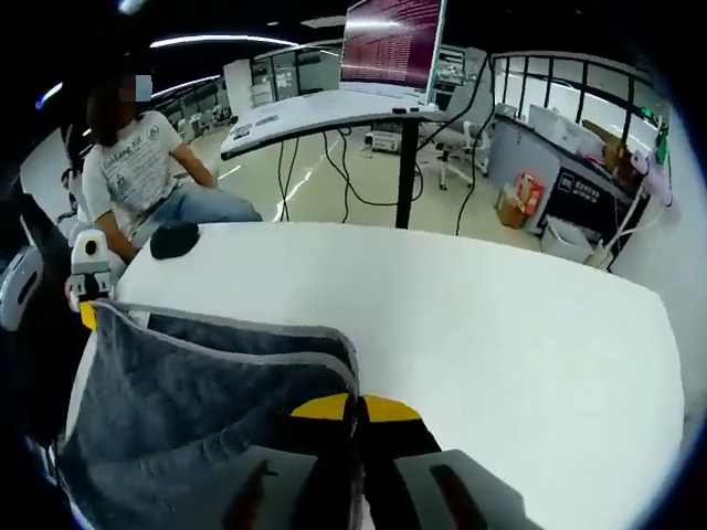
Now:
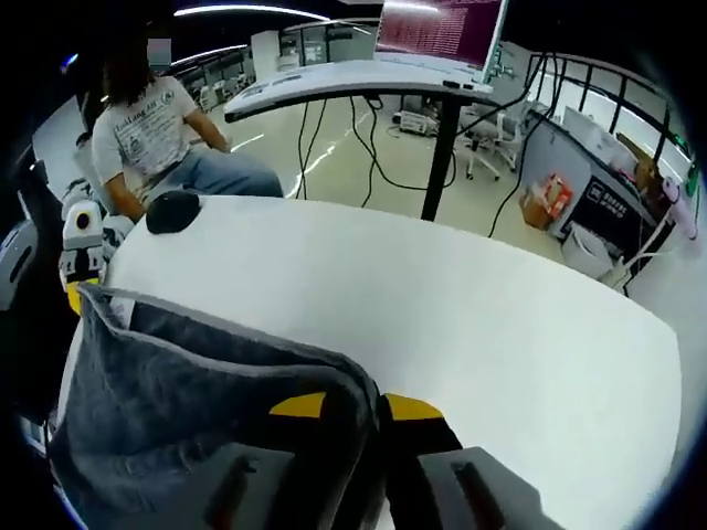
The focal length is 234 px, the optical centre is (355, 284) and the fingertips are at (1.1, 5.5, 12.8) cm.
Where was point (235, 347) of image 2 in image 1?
[243, 339]
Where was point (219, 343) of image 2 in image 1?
[228, 338]
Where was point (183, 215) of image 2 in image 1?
[185, 241]
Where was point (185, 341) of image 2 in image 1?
[199, 340]
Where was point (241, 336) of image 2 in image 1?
[245, 329]
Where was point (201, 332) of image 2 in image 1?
[211, 331]
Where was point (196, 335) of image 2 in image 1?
[207, 334]
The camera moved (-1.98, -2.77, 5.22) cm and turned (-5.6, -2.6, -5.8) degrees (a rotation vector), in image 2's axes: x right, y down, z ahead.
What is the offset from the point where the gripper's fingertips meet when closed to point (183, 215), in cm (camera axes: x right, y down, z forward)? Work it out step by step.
Match in image 1: (185, 241)
Lens distortion: too large to triangulate
Depth ≈ 21.1 cm
Right of the camera ≈ -20.2 cm
Down from the camera ≈ -8.1 cm
From the fingertips = (right, down, depth) - fingertips = (-20.2, -8.1, 21.1) - (1.1, 5.5, 12.8) = (-21.3, -13.6, 8.3) cm
Would the fingertips close on that exact spot? no
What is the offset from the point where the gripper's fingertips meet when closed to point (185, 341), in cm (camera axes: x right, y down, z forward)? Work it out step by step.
Match in image 1: (199, 340)
Lens distortion: too large to triangulate
Depth ≈ 13.7 cm
Right of the camera ≈ -12.8 cm
Down from the camera ≈ 4.3 cm
From the fingertips = (right, down, depth) - fingertips = (-12.8, 4.3, 13.7) - (1.1, 5.5, 12.8) = (-13.9, -1.2, 0.9) cm
Would the fingertips close on that exact spot? no
